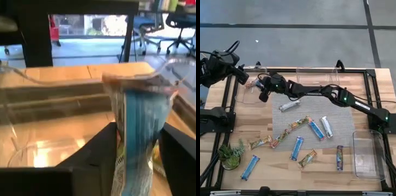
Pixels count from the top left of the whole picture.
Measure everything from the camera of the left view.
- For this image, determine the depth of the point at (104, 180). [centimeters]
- About 7.0 cm from the camera.
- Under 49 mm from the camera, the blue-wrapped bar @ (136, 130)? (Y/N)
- N
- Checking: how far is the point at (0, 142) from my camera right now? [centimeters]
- The point at (0, 142) sits about 24.3 cm away.
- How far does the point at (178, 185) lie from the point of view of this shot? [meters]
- Roughly 0.071 m from the viewpoint.
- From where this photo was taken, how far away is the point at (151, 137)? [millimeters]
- 88 mm, roughly.
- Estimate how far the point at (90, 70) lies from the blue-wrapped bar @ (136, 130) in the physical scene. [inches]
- Just about 13.5 in.
